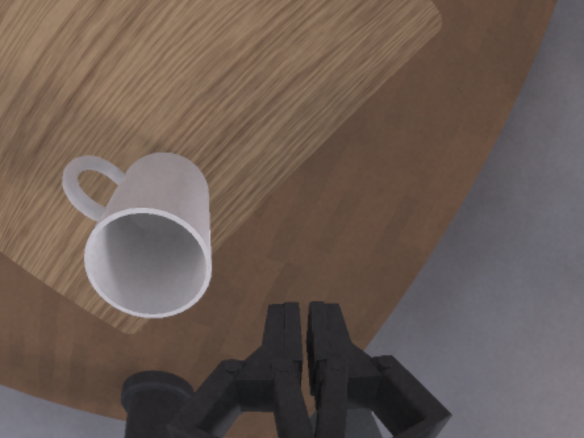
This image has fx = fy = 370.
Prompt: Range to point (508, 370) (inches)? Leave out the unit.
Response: 17.2

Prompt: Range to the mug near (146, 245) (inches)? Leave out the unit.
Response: 10.8

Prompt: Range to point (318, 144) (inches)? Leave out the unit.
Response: 11.7

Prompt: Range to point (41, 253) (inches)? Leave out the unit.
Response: 11.1

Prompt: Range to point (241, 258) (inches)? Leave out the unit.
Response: 13.0

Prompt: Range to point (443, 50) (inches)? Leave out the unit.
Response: 11.1

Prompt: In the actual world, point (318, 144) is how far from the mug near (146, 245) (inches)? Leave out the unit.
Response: 6.4

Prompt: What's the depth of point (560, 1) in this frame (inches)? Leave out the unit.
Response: 19.0

